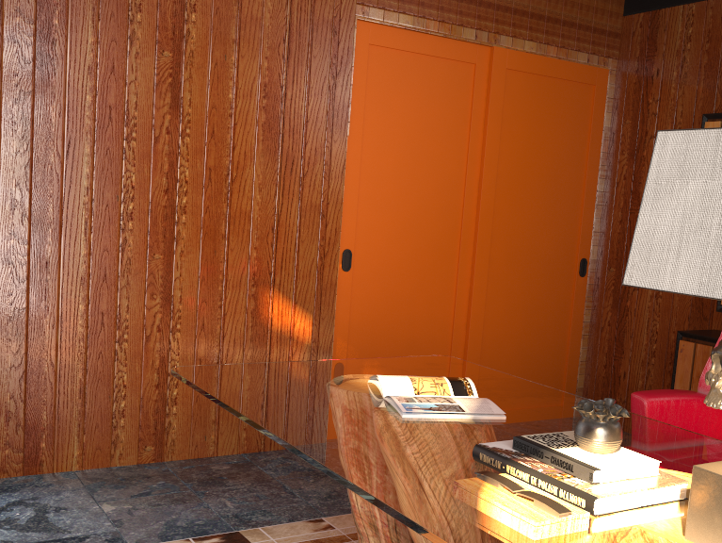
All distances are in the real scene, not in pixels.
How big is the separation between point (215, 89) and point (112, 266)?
0.88 meters

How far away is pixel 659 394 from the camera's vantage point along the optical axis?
107 inches

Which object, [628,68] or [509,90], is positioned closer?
[509,90]

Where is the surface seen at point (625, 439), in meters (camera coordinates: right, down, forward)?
(0.70, 0.44, 2.20)

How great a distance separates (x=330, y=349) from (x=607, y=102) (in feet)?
7.35

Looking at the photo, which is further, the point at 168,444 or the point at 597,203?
the point at 597,203

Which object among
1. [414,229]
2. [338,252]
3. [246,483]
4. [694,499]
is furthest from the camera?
[414,229]

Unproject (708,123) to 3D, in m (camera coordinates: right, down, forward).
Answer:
(1.65, -0.70, 4.02)

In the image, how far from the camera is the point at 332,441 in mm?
1985

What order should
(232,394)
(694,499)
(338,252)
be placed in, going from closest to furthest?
(694,499)
(232,394)
(338,252)

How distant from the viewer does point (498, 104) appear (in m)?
4.48

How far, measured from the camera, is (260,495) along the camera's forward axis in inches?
132

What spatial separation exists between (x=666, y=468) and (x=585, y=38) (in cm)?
334

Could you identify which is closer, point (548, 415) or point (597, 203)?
point (548, 415)

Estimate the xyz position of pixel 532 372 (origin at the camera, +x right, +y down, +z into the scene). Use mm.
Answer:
(993, 588, 4844)

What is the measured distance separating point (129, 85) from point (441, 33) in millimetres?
1635

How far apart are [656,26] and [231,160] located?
2.56 metres

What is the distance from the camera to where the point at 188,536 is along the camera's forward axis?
2.90m

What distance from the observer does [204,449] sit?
149 inches

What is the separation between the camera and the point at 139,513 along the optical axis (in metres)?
3.08

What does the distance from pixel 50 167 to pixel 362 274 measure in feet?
5.21

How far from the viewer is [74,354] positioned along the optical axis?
11.3 ft

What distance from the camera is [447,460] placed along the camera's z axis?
1.90 meters
